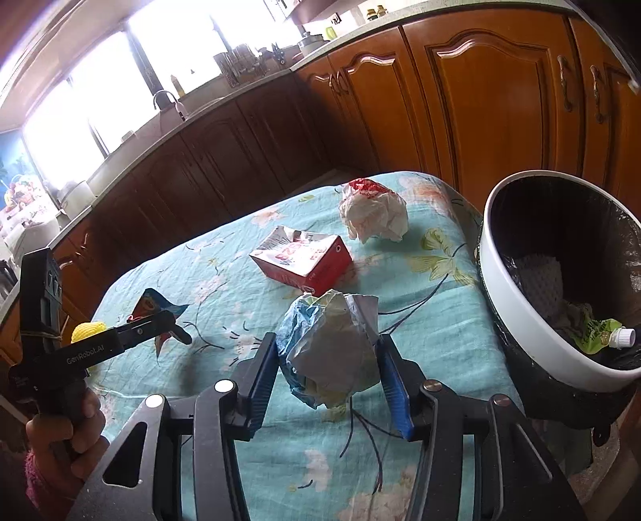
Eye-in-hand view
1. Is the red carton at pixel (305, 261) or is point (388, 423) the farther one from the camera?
the red carton at pixel (305, 261)
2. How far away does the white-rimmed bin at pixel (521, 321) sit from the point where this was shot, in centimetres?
9.8 cm
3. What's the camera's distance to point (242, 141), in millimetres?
1133 mm
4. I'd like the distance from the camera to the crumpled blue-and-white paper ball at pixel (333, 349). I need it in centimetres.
9.4 cm
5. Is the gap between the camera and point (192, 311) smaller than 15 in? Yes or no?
yes
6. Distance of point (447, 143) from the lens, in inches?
22.4 in
